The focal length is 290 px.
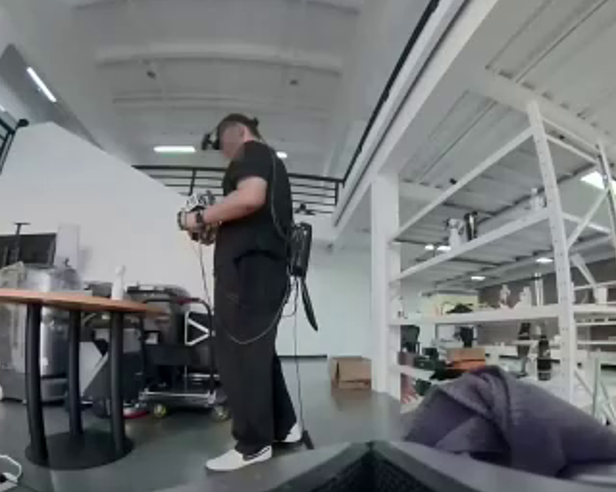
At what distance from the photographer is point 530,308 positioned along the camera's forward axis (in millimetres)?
1005

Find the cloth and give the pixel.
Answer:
(505, 423)

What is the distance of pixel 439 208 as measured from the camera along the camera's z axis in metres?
2.03

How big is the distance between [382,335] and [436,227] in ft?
3.80

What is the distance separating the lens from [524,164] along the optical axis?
1353 millimetres

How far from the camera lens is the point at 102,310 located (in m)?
1.27

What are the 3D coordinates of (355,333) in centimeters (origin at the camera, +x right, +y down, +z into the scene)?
(97.8, 186.4, 592.6)

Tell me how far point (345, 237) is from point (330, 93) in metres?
3.34

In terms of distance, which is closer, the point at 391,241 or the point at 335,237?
the point at 391,241

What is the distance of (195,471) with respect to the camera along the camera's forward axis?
3.409 feet

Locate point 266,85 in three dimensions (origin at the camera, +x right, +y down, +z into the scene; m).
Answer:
(-0.975, -3.513, 6.225)

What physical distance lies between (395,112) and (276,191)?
1951mm

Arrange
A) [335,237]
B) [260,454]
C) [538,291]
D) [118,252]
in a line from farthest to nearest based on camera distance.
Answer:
[335,237], [118,252], [538,291], [260,454]

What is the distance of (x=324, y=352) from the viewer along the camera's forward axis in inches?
227.45

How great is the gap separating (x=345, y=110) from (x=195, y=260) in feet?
15.17

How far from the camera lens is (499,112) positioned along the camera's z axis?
2312 mm

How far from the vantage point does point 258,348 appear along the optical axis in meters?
1.20
